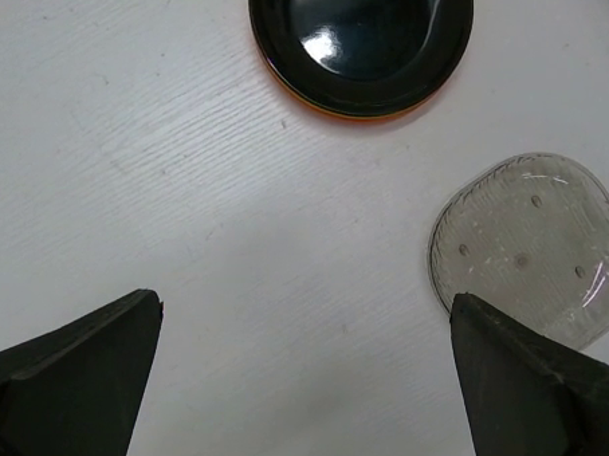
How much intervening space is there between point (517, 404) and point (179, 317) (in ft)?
1.00

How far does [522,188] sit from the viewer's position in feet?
1.25

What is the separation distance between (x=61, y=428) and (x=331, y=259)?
0.29m

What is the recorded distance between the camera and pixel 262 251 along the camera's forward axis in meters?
0.37

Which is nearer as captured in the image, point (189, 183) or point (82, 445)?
point (82, 445)

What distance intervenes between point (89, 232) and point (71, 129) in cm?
7.2

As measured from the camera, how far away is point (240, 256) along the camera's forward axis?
37.2 cm

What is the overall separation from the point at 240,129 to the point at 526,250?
0.738ft

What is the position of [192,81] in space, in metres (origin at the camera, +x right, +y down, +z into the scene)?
(-0.078, -0.102, 0.372)

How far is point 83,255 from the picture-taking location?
0.37 metres

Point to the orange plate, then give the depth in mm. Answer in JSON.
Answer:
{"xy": [358, 113], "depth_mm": 352}

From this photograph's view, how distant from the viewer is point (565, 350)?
0.312ft

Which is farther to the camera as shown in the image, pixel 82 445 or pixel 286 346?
pixel 286 346

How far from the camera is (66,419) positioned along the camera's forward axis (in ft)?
0.33

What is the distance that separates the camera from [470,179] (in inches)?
14.99

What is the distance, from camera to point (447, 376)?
37.8 centimetres

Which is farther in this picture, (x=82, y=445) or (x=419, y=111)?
(x=419, y=111)

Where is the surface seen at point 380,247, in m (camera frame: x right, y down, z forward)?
(0.055, 0.014, 0.377)
